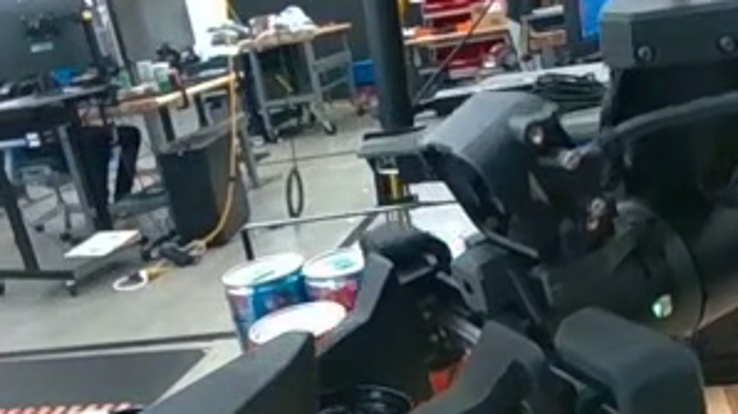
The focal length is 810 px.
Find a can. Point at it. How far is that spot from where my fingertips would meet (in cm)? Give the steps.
Where the fingertips would meet: pixel (554, 368), depth ≈ 11.0 cm
Can: pixel (261, 283), depth ≈ 49.8 cm
Forward = object depth − fingertip depth = 49.8 − 11.0 = 38.8 cm
Right of the fingertips ≈ -14.6 cm
Down from the fingertips ≈ 1.6 cm
Total distance = √(forward² + right² + down²) = √(38.8² + (-14.6)² + 1.6²) = 41.5 cm
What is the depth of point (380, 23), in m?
1.110
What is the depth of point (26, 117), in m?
3.883
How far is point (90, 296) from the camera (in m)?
3.903
